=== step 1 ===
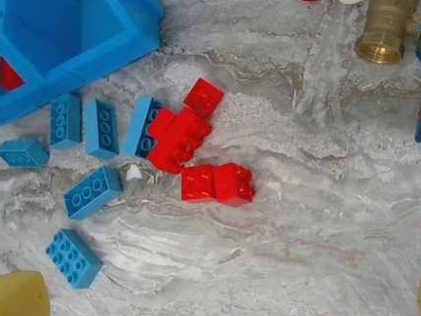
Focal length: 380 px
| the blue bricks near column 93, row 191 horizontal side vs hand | Left |
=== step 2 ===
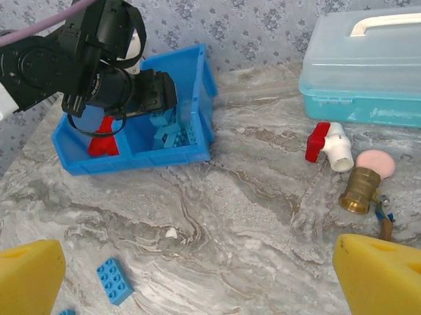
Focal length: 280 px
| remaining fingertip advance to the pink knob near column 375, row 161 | 27.5 centimetres |
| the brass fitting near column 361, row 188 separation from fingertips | 34.8 centimetres |
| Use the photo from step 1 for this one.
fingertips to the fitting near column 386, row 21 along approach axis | 23.7 centimetres |
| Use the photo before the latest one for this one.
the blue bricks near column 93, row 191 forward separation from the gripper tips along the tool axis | 27.5 centimetres |
